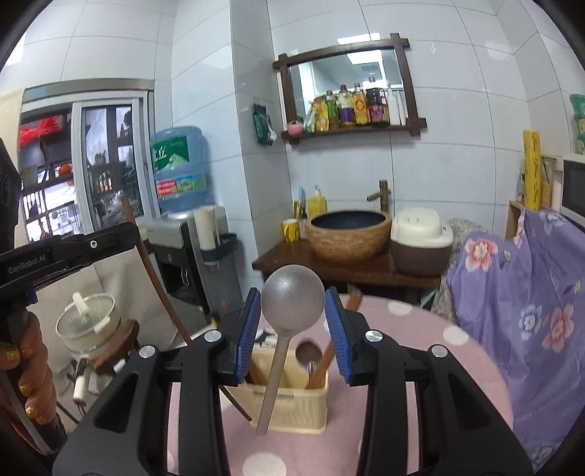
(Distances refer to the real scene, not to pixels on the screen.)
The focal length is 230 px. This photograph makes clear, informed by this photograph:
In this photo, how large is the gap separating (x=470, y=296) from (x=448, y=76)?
1.036 m

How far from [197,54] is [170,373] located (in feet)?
4.509

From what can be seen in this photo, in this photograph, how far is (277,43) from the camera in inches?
40.09

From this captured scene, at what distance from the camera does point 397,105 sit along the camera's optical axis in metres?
0.846

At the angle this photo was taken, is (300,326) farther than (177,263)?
No

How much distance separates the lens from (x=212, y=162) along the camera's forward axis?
39.66 inches

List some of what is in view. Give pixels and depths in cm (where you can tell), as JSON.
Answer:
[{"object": "pink dotted cloth", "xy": [481, 372]}, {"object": "lidded pot", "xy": [88, 322]}, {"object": "chopstick", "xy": [157, 278]}, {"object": "grey metal spoon", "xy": [293, 300], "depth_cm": 12.1}, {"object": "purple floral cloth", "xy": [519, 293]}, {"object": "rice cooker", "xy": [421, 241], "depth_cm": 62.8}]

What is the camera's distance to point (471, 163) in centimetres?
82.1

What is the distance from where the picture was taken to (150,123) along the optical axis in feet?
3.060

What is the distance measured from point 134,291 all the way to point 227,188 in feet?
2.350

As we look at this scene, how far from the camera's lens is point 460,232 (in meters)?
0.752

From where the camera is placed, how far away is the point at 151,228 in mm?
932

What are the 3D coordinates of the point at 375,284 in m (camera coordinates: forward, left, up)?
(0.846, -0.330, -0.193)

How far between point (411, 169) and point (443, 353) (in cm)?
113.9

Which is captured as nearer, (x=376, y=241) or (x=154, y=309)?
(x=376, y=241)

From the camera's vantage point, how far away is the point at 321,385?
24.5cm

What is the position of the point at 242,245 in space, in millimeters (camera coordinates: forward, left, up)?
(1093, 248, -47)

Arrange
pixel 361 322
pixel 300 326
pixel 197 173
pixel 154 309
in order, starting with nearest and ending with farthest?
pixel 361 322, pixel 300 326, pixel 197 173, pixel 154 309
